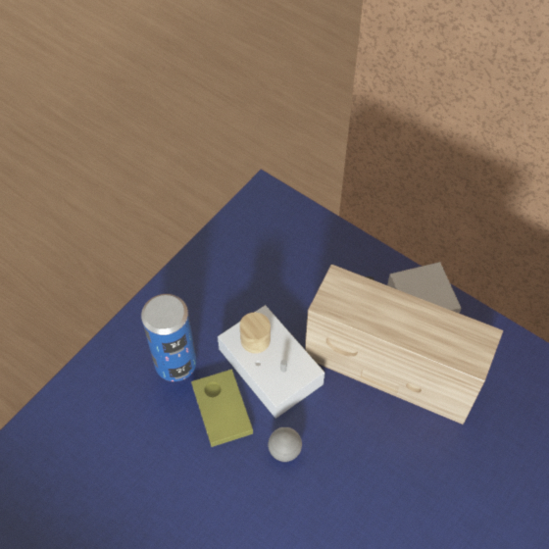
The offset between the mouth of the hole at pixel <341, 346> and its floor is 0.6 centimetres.
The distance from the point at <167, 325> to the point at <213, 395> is 13.9 centimetres.
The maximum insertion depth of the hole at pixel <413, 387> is 0.5 centimetres.
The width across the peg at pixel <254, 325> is 3.8 centimetres.
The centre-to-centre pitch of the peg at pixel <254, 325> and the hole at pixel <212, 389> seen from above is 7.8 centimetres.
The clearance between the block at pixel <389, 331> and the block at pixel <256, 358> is 0.5 centimetres.
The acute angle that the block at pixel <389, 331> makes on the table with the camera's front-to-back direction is 65°.
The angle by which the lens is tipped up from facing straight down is 32°.
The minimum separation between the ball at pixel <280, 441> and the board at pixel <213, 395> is 2.5 centimetres.
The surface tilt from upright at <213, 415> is 90°.
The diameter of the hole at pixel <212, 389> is 2.1 centimetres.
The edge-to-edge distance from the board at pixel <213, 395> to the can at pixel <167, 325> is 1.1 centimetres.
